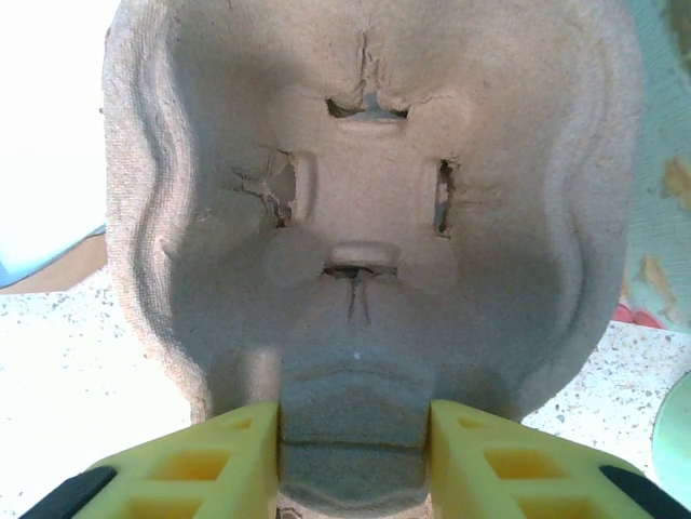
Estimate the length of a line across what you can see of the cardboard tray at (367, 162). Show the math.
True size ≈ 10.5 cm
Edge pixels: (109, 259), (624, 259)
Apparent size = 624 - 109 = 515 px
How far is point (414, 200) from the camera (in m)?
0.125
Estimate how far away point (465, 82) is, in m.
0.101
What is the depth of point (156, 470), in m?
0.065
